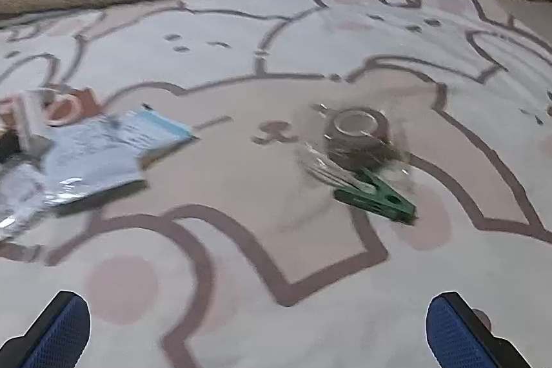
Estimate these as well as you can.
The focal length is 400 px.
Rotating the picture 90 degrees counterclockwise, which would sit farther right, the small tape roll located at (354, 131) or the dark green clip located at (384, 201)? the dark green clip
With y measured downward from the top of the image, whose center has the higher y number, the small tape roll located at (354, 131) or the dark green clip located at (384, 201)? the dark green clip
